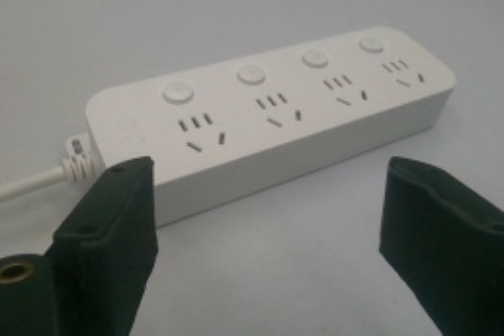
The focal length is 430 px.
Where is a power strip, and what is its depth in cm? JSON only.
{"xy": [245, 122], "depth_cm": 20.2}
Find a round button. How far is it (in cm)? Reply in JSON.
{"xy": [315, 59], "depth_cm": 23.9}
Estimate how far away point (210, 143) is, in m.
0.191
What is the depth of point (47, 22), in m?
0.300
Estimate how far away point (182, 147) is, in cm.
18.8
